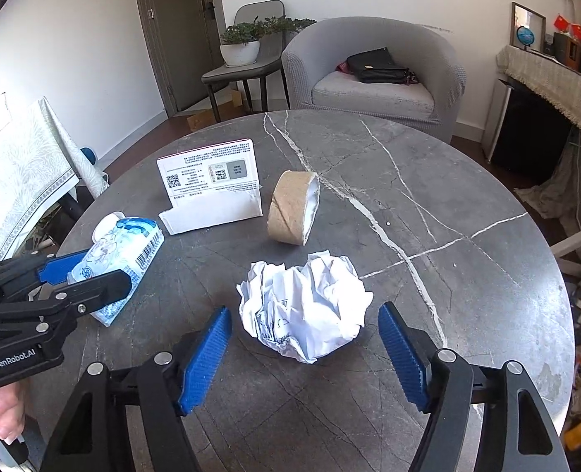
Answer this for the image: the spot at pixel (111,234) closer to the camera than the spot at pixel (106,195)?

yes

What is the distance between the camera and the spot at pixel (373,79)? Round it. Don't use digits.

eighty-nine centimetres

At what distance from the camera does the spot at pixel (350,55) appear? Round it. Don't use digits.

one hundred six centimetres

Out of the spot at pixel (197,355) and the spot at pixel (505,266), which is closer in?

the spot at pixel (197,355)

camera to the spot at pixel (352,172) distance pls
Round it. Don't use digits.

twenty-one centimetres

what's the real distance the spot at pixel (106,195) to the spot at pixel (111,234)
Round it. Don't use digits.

sixteen centimetres

